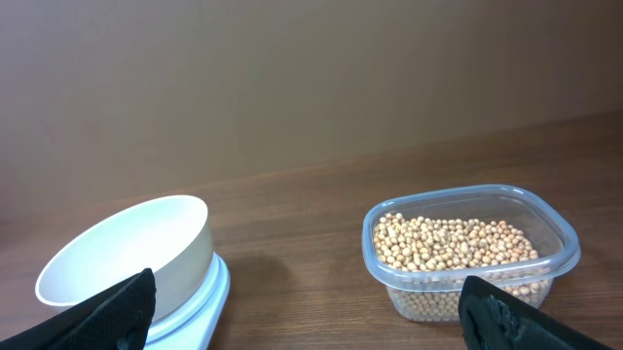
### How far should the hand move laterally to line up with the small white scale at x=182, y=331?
12.2 cm to the left

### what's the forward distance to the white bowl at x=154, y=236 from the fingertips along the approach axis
25.5 cm

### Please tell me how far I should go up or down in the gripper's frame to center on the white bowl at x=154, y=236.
16.5 cm down

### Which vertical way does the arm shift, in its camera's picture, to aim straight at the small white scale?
down

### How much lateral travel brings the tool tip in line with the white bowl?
19.6 cm to the left

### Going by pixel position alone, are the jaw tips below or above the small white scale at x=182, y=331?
above

